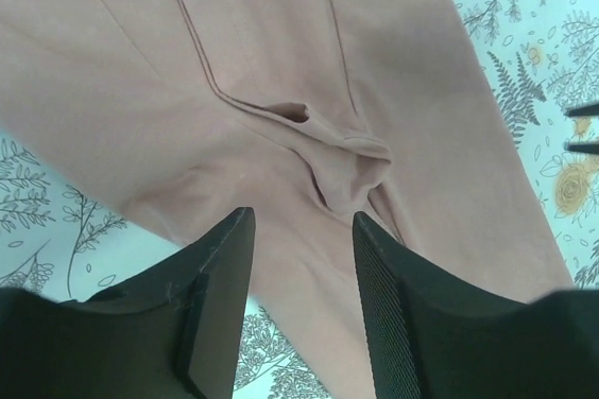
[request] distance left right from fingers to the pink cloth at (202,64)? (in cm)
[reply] left 5.1 cm
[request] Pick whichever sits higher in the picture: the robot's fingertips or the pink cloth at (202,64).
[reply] the pink cloth at (202,64)
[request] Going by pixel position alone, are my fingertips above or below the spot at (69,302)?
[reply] above
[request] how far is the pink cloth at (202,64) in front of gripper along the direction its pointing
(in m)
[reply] around 0.095 m
